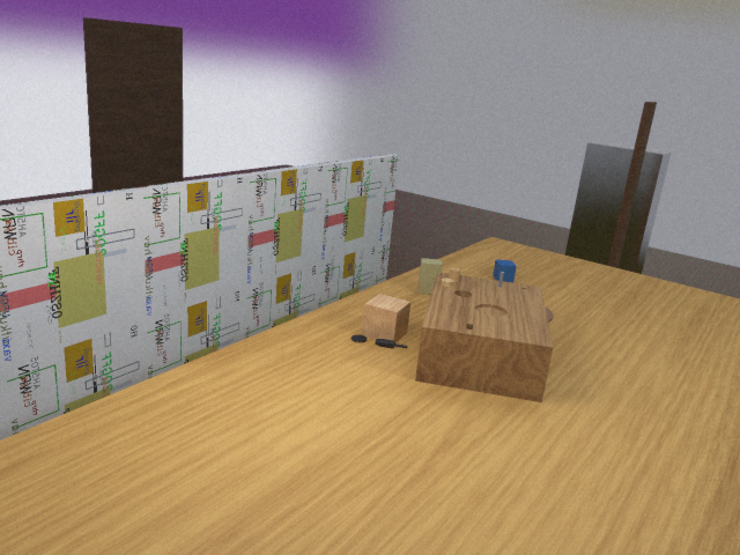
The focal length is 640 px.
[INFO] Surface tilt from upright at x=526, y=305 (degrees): 90
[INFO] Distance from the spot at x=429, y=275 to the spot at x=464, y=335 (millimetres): 315
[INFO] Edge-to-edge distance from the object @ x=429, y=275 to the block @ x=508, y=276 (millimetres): 139
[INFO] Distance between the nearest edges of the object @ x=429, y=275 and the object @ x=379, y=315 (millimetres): 159
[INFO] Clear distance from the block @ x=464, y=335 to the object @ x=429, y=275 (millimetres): 94
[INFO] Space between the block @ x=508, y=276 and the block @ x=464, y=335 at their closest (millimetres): 216
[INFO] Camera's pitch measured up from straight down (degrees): 71
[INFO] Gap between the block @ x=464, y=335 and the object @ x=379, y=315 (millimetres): 28
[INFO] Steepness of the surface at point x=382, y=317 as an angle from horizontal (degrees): 90
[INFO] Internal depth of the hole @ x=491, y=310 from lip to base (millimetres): 5
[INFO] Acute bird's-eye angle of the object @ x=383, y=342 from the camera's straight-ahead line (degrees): 80
